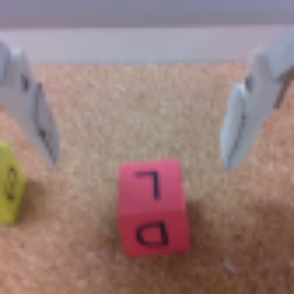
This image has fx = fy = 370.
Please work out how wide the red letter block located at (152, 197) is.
~3.0 cm
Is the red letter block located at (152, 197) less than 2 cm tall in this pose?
Nope
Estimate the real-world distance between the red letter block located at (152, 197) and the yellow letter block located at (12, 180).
~9.0 cm
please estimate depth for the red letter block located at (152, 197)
~18.1 cm
